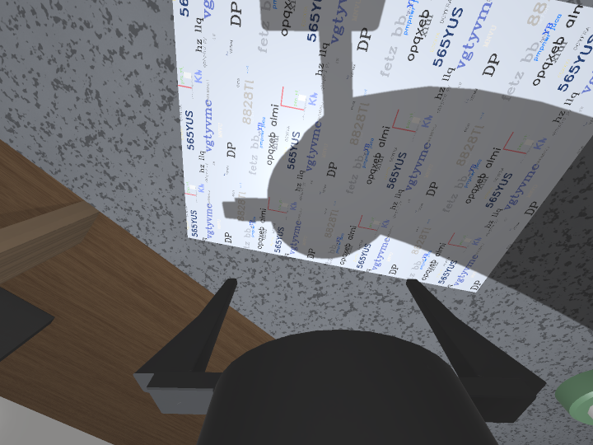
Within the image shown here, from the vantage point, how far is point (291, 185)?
0.587ft

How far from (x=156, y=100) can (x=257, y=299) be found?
0.21 metres

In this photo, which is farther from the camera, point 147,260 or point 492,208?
point 147,260

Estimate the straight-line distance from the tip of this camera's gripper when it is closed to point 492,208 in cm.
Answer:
16.2

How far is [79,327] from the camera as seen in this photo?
172.8cm

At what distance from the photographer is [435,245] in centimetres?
19.3

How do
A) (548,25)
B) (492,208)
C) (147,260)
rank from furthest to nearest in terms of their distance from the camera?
(147,260)
(492,208)
(548,25)

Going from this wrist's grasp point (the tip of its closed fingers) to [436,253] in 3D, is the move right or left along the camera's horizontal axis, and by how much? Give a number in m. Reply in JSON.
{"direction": "right", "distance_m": 0.116}

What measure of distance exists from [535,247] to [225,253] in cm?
28.9

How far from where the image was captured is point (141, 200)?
0.20 metres

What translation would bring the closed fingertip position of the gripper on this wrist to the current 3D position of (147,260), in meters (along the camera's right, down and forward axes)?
(-0.984, 0.212, 1.231)

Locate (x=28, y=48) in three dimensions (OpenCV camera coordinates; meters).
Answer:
(-0.193, -0.125, 0.151)

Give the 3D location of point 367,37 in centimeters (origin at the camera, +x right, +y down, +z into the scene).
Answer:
(4.6, -11.8, 13.4)

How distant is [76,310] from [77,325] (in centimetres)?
18.9

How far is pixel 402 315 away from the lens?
0.23m

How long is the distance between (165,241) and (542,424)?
571mm

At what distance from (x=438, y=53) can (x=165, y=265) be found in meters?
1.61

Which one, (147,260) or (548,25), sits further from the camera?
(147,260)

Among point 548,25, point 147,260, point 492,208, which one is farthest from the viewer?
point 147,260

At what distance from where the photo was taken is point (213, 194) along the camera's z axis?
7.40 inches

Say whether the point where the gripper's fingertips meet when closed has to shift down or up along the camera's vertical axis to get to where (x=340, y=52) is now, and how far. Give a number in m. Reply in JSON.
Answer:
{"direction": "up", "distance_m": 0.149}

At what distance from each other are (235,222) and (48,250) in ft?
5.08

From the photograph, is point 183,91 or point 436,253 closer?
point 183,91

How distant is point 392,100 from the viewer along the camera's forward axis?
14.7 cm

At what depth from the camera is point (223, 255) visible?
0.22 meters

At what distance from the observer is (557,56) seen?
5.14 inches

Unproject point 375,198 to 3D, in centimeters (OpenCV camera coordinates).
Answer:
(6.8, -2.1, 17.8)
